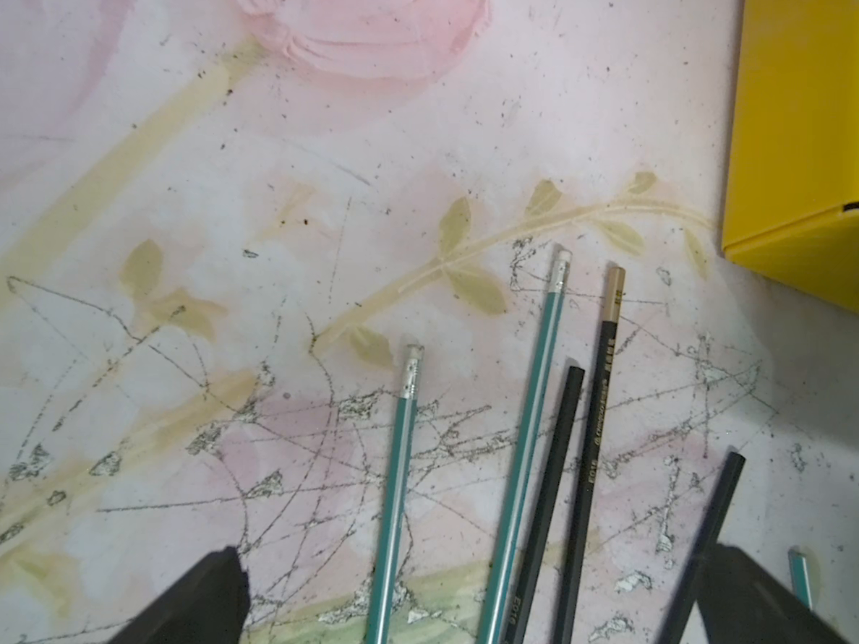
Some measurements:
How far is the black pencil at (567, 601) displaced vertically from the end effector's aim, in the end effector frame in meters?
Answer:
down 0.098 m
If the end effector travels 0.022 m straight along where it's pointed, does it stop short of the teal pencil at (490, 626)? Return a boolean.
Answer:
true
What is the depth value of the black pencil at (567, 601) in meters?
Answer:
around 0.193 m
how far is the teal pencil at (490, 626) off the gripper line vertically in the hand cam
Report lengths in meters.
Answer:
down 0.096 m
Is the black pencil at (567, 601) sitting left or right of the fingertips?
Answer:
right
